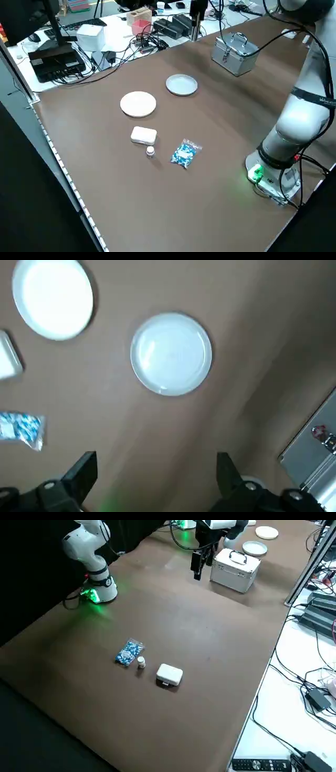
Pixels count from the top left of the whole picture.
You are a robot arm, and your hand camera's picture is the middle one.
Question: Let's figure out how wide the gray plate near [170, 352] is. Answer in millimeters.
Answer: 186mm

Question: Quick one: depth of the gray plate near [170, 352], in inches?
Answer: 19in

